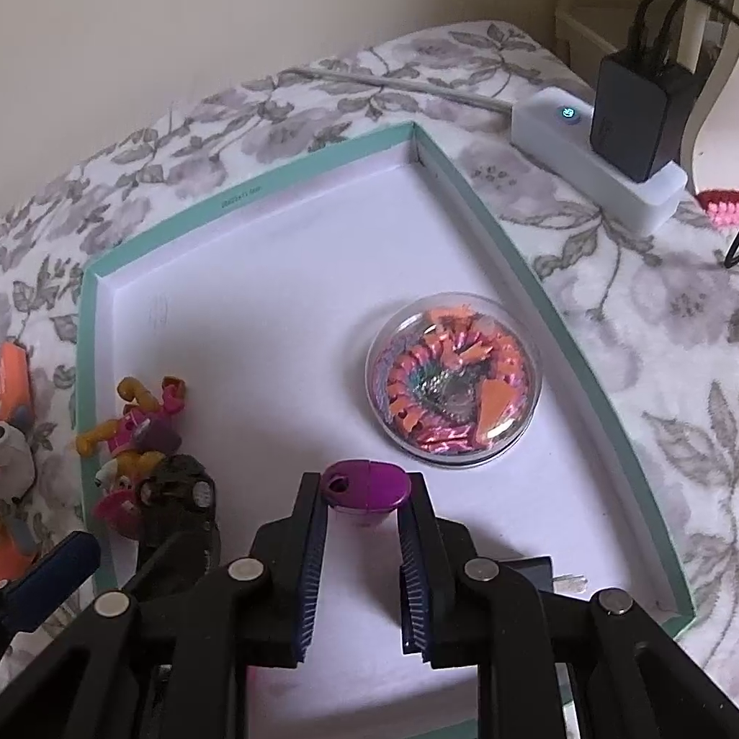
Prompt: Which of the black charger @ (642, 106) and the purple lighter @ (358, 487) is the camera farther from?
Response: the black charger

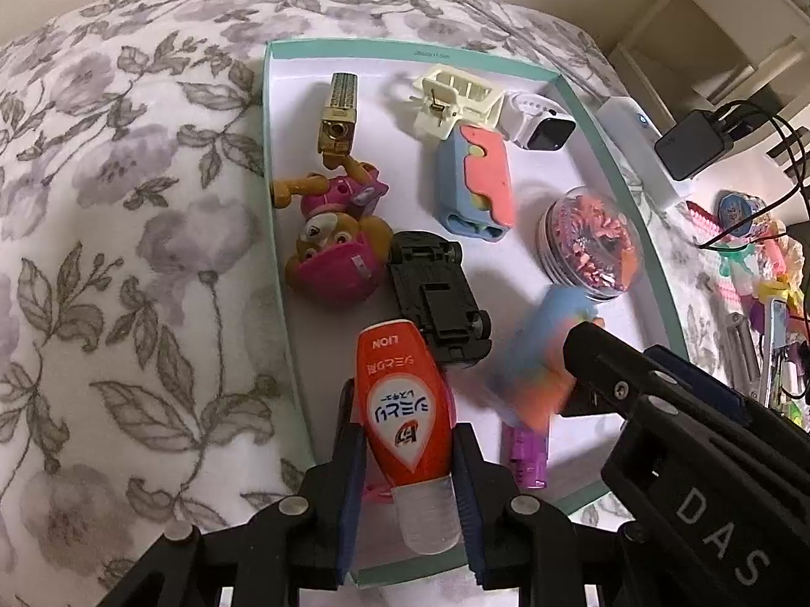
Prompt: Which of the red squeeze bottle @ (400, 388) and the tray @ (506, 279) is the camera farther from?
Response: the tray

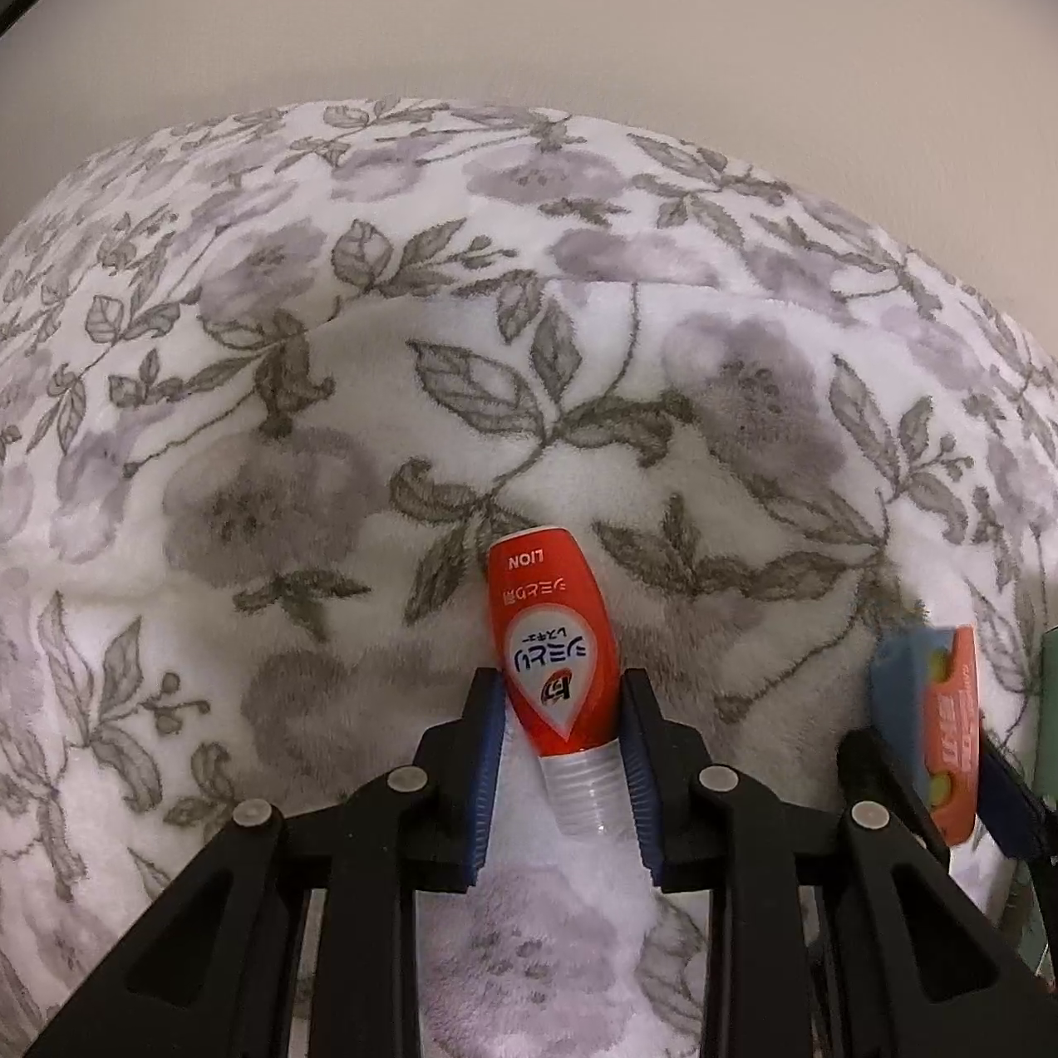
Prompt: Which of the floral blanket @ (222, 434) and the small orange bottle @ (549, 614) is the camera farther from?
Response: the floral blanket

